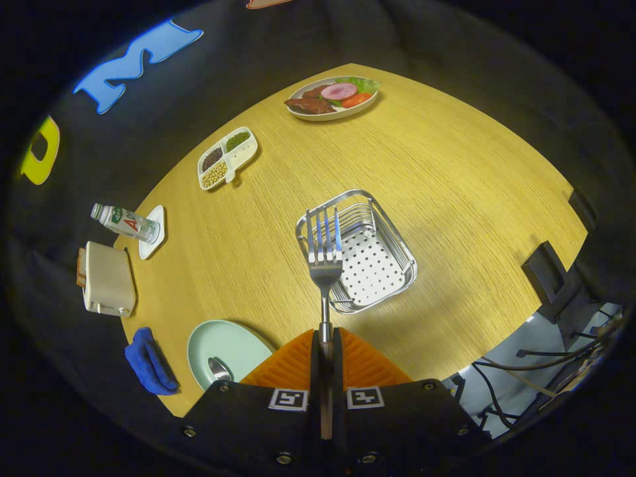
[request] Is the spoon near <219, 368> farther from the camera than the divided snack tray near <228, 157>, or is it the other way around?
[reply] The divided snack tray.
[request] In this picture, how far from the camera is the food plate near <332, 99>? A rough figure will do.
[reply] 37cm.
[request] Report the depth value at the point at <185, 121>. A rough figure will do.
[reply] 46cm.
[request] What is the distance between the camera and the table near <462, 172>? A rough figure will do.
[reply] 26cm.
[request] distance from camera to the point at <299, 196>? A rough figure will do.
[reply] 33cm.
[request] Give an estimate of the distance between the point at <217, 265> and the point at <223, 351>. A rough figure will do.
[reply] 16cm.
